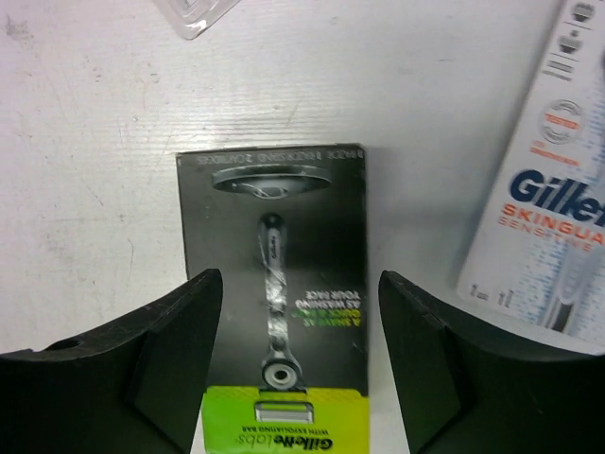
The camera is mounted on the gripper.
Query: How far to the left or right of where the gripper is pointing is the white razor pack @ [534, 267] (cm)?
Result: Around 13.9 cm to the right.
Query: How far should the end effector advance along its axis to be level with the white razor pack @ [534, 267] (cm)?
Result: Looks like 3.8 cm.
